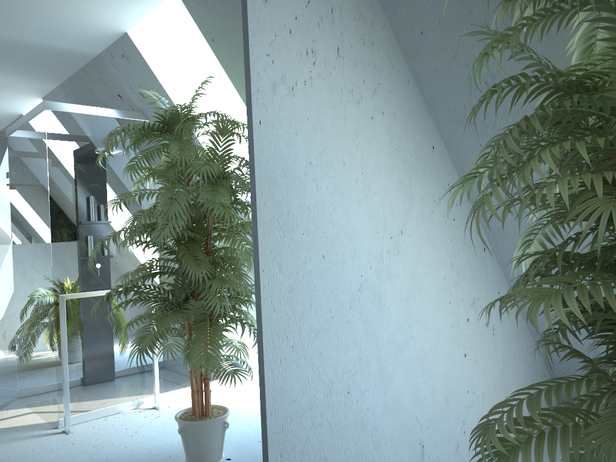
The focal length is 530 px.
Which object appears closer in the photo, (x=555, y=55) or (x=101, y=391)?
(x=101, y=391)

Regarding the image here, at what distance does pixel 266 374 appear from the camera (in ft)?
5.72

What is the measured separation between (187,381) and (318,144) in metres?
0.93

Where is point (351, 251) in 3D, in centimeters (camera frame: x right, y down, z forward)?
(17, 8, 203)

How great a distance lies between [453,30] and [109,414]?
5.94 ft

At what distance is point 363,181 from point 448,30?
683 millimetres

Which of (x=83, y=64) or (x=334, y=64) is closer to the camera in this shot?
(x=83, y=64)

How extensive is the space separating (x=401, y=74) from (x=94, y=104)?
1.33 metres

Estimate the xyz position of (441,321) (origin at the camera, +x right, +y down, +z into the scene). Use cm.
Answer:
(60, 41, 240)

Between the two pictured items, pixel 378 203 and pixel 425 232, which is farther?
pixel 425 232

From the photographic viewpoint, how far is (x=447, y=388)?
7.90 feet

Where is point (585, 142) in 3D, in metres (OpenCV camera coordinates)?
(0.57, -0.18, 1.09)

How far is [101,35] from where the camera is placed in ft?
4.75

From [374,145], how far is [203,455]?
4.24 ft

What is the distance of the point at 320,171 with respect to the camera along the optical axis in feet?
6.38

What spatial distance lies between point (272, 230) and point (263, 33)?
661mm

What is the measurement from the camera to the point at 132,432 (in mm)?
1459

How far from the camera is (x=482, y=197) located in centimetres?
123

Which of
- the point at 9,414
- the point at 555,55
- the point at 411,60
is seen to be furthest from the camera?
the point at 411,60

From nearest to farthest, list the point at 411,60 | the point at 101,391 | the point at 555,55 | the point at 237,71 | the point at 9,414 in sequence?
the point at 9,414 < the point at 101,391 < the point at 237,71 < the point at 555,55 < the point at 411,60

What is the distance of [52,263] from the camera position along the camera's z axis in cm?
134

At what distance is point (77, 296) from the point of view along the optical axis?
4.52 feet

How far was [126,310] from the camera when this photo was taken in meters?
1.46
